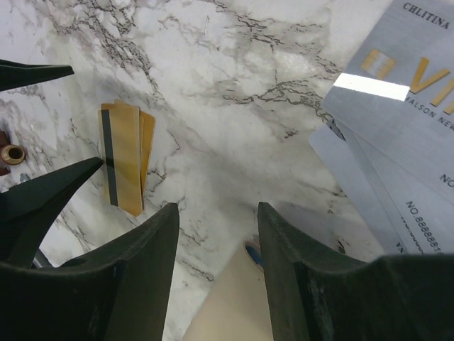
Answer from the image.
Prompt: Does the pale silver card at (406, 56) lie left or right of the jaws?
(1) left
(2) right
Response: 2

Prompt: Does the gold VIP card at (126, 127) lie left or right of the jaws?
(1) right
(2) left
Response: 2

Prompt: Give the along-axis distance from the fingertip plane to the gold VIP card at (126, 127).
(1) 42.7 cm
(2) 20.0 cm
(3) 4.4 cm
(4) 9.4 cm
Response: 4

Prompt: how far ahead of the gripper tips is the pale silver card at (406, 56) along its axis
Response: 2.5 cm.

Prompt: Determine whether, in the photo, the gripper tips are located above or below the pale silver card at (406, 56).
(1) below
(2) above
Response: 1

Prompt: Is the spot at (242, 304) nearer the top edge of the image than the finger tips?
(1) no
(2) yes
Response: 1

